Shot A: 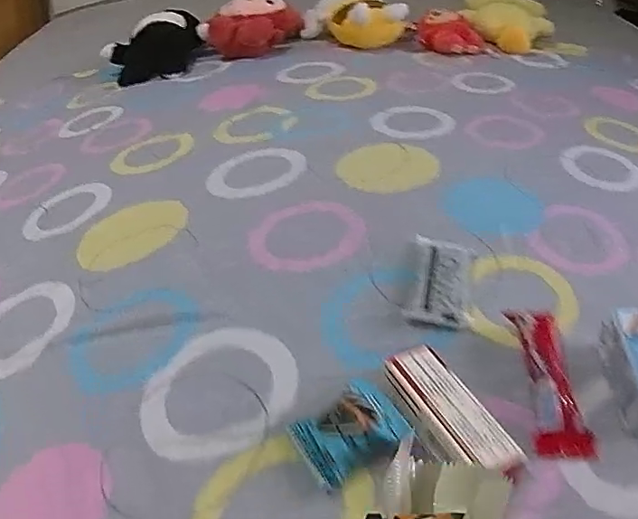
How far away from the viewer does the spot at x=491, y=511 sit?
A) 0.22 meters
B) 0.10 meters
B
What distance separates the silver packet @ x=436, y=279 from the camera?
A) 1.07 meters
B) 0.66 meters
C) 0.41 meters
C
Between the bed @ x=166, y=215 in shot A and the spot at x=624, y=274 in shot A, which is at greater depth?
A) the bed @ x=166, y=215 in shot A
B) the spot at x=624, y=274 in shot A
A
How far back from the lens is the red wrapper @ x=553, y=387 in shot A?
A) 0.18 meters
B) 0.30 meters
B
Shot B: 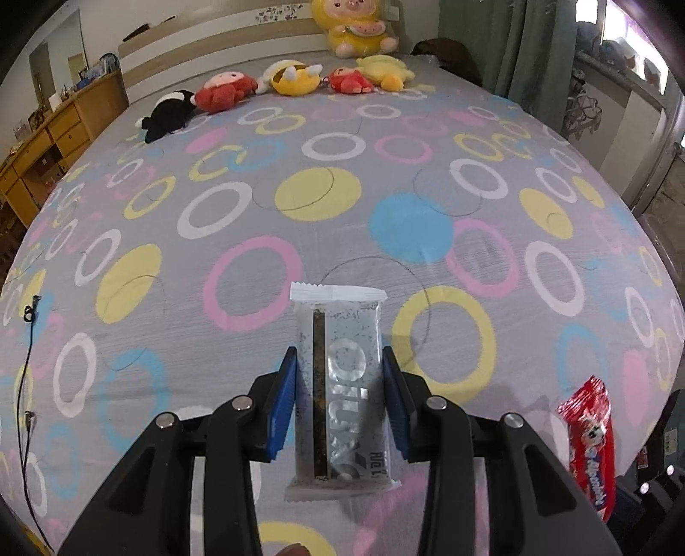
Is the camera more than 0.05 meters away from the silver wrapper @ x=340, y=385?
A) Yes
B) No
A
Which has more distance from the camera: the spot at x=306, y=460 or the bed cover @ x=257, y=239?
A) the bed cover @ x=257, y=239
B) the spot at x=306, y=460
A
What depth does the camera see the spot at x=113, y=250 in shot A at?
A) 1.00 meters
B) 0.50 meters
B
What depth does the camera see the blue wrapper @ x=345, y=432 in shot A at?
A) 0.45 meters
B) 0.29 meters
B
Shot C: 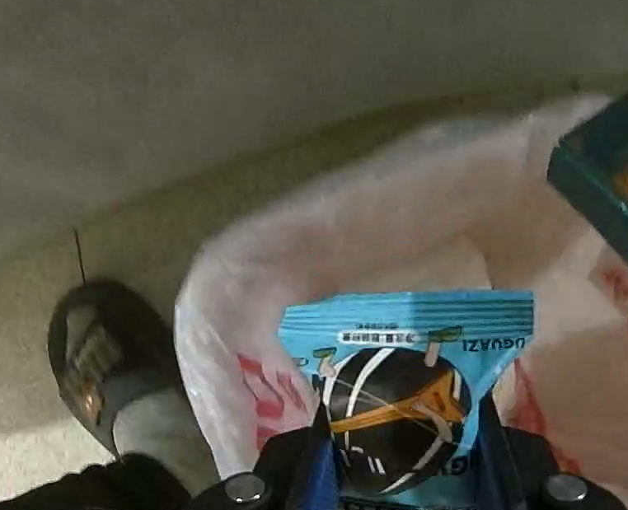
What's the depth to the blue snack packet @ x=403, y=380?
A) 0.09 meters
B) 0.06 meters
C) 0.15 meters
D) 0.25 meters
A
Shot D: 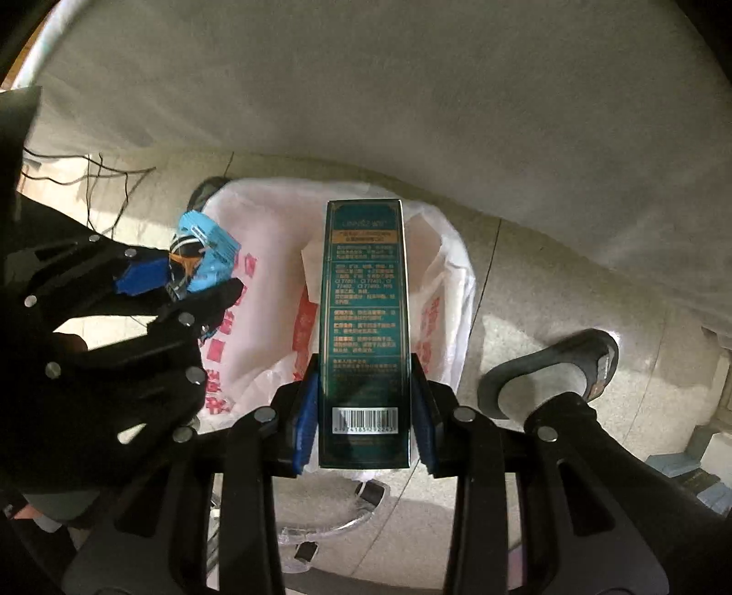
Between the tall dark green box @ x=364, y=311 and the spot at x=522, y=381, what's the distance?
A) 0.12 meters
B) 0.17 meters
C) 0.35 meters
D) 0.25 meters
C
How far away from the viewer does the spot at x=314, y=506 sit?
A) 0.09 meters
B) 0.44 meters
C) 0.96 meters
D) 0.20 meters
B
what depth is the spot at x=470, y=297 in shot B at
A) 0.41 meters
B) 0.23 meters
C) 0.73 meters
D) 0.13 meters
B
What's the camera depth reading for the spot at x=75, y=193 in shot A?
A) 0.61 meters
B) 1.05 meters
A
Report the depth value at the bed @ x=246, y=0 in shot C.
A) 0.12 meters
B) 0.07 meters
A
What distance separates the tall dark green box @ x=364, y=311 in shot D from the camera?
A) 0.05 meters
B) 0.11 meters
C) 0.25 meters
B
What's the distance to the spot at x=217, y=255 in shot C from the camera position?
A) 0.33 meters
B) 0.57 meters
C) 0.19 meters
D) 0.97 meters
C
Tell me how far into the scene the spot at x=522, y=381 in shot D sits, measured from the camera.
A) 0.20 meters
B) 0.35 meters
B
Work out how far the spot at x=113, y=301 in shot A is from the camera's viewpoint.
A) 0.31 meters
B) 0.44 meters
B
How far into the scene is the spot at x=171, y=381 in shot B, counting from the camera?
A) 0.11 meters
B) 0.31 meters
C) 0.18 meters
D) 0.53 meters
C
